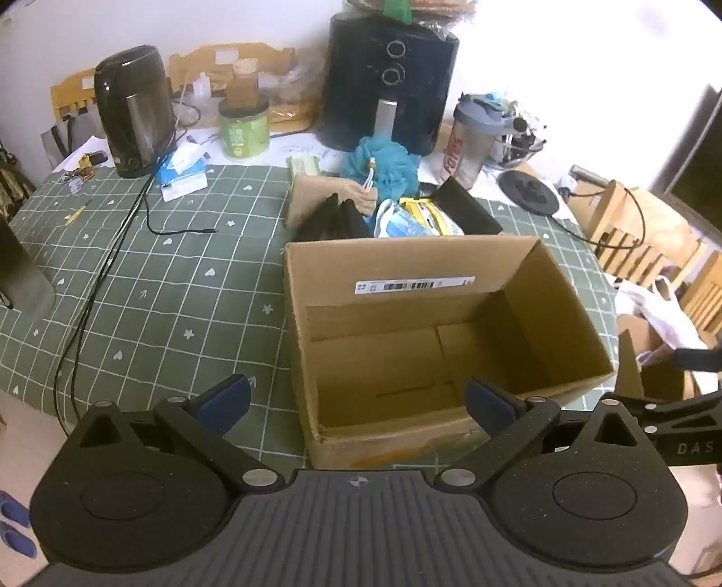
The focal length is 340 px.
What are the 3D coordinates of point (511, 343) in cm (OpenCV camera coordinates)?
(18.3, 5.1, 37.1)

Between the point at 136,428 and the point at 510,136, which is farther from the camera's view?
the point at 510,136

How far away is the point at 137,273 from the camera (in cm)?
42.5

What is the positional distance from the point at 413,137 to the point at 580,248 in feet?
1.373

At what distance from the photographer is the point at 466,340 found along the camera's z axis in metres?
0.419

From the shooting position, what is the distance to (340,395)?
362mm

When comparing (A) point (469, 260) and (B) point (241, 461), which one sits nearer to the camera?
(B) point (241, 461)

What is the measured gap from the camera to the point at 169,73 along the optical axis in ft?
2.375

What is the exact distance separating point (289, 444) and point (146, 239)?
1.284 feet

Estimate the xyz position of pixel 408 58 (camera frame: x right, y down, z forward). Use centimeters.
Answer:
(8.7, -41.8, 46.3)

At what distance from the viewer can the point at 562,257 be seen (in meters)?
0.560

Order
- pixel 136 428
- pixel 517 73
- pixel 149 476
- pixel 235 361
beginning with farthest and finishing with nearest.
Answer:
1. pixel 517 73
2. pixel 235 361
3. pixel 136 428
4. pixel 149 476

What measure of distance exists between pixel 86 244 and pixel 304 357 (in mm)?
515

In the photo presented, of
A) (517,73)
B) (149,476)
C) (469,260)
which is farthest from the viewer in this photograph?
(517,73)

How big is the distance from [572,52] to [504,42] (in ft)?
0.715

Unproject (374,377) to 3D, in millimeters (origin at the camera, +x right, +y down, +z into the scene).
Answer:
(19, 88, 380)

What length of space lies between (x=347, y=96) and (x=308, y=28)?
0.415 m

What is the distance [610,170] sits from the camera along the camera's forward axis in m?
0.889

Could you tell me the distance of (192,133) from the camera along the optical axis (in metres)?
0.650

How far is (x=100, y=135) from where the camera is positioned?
0.649m

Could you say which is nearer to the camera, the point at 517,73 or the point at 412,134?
the point at 412,134

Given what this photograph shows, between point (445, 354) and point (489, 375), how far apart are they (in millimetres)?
63

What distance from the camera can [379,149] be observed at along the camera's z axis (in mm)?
500
